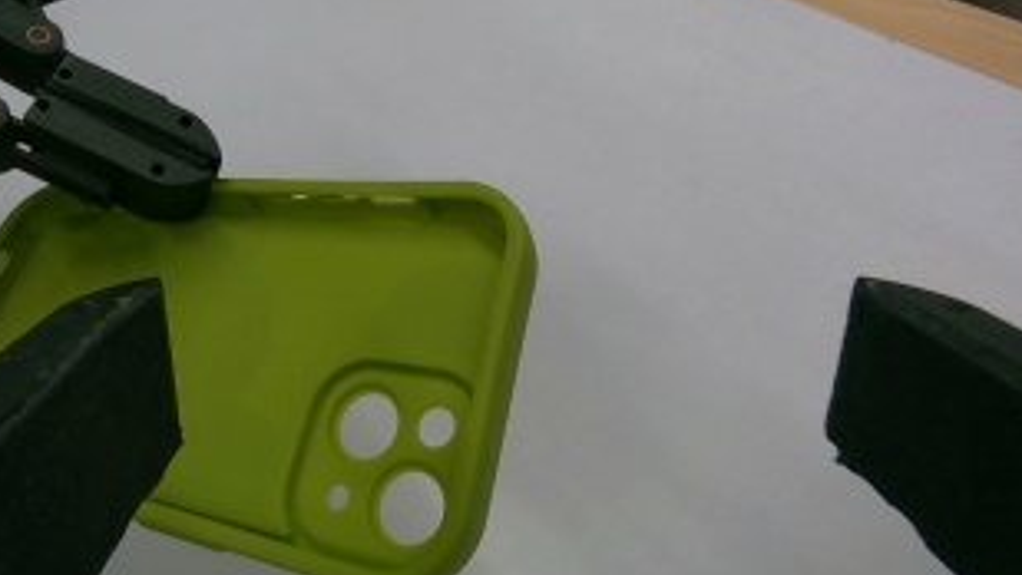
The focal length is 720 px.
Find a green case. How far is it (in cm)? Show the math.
Position in the image: (352, 285)
Opposite edges: (174, 533), (277, 184)
Apparent span = sqrt((277 - 174)^2 + (533 - 184)^2) = 364 px
Real span ≈ 7.5 cm
Distance from the camera = focal length * real span / apparent span = 720 * 7.5 / 364 = 14.8 cm
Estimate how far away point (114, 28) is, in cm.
46.0
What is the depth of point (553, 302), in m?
0.282
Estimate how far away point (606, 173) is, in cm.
32.8
